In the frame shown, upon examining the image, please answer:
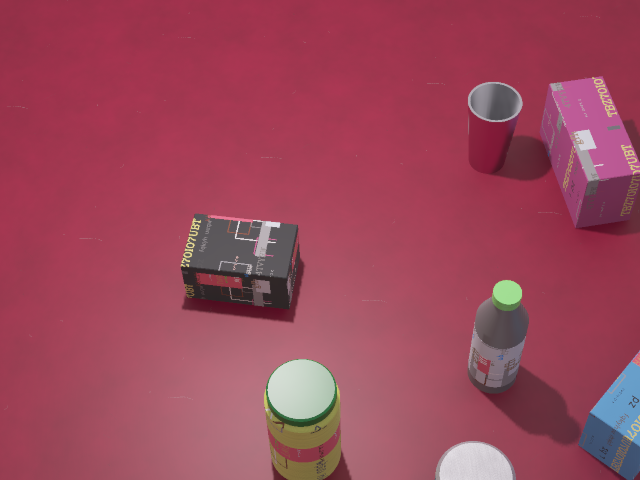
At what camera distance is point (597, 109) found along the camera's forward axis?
4.751 ft

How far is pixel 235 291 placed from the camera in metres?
1.384

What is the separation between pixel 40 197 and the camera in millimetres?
1508

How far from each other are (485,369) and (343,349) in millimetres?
174

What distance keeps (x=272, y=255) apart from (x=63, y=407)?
296 millimetres

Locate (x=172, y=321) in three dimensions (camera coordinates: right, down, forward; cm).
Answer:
(-17.7, 9.8, 139.3)

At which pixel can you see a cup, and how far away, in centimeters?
(491, 133), 143.8 centimeters

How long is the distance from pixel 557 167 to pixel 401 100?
0.780ft

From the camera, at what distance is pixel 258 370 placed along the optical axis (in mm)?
1351

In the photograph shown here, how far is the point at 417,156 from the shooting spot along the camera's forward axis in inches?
60.39

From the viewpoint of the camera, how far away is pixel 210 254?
1366mm

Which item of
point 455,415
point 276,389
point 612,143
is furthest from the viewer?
point 612,143

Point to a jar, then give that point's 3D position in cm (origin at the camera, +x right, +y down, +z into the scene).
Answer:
(303,420), at (-1.6, 17.8, 114.9)

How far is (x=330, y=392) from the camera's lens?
3.822 feet

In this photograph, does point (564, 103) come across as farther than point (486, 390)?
Yes

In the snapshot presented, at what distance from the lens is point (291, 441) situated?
1181mm

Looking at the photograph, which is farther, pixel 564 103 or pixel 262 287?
pixel 564 103

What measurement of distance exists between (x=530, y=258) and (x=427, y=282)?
0.436 ft

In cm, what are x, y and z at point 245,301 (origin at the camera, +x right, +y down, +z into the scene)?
(-9.0, 7.4, 139.9)
